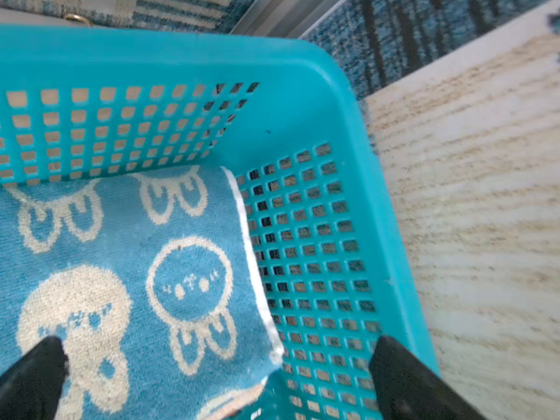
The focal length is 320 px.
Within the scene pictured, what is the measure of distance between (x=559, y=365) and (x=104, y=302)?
0.199 metres

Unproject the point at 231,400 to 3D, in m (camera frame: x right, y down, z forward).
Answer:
(-0.028, 0.095, 0.179)

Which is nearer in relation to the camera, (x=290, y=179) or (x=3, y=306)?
(x=3, y=306)

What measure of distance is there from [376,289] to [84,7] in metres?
0.259

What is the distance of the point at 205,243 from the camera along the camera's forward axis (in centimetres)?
18.3

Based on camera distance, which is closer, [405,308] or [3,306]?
[3,306]

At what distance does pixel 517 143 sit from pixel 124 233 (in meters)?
0.188

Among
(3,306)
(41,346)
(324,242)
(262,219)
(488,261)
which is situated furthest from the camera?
(262,219)

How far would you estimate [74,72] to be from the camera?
9.8cm

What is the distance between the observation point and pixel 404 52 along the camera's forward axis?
190 mm

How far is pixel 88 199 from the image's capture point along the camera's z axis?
15.2cm

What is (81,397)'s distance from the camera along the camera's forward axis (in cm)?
14.0

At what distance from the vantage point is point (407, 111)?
19.3cm

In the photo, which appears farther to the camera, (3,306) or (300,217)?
(300,217)

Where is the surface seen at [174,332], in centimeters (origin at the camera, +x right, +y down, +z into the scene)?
(-5.7, 6.1, 17.0)

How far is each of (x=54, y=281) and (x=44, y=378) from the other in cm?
7.7

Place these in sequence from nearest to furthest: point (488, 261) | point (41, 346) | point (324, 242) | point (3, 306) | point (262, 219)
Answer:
point (41, 346) < point (3, 306) < point (488, 261) < point (324, 242) < point (262, 219)

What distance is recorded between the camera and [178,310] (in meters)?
0.174

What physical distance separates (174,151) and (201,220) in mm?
43

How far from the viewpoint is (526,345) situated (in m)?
0.166

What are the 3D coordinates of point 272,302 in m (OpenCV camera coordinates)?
(-0.008, 0.061, 0.237)

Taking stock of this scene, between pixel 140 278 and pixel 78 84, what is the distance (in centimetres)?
10.0

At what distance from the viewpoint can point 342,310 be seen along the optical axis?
204 mm
